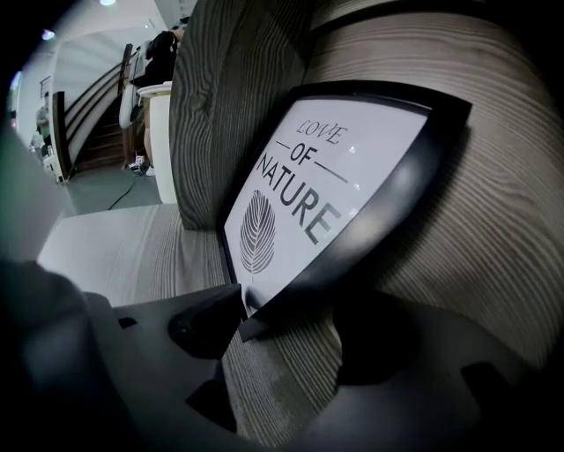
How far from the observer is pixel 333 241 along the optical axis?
0.206 ft

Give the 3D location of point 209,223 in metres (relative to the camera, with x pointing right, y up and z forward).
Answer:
(-0.111, -0.001, 0.184)

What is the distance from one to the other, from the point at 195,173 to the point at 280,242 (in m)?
0.130

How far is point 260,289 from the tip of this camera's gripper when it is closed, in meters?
0.013

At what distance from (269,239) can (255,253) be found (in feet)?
0.072

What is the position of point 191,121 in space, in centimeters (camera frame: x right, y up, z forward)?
(-9.1, 10.1, 9.7)

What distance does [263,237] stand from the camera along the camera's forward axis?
104mm

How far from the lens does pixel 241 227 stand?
13.7 centimetres

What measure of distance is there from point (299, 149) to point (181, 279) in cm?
18.1

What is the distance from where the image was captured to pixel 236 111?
0.359 feet

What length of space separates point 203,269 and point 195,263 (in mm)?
15

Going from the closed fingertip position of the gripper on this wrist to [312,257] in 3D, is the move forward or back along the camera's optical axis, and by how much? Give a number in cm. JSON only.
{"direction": "back", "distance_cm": 3.7}

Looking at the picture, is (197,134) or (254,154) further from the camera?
(254,154)

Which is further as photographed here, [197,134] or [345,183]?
[197,134]

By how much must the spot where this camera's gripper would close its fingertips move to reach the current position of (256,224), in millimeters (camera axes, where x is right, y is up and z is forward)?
(-16, 51, 9)

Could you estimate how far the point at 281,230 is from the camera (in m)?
0.090

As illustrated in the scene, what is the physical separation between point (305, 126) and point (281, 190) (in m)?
0.055

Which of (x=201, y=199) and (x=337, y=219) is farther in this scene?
(x=201, y=199)

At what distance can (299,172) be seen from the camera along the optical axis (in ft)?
0.287

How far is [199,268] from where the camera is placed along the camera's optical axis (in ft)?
0.468

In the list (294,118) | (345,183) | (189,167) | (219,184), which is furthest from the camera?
(219,184)

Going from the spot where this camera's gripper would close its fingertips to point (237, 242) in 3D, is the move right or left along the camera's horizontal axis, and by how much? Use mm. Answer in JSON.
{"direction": "left", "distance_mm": 42}

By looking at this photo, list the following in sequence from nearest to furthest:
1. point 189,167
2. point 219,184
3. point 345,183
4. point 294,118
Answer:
point 345,183 < point 294,118 < point 189,167 < point 219,184

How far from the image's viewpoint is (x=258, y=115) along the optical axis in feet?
0.395

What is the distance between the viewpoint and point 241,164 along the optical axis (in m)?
0.150

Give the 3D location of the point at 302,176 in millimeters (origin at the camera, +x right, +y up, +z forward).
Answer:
(13, 31, 85)

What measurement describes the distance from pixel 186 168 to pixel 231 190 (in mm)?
61
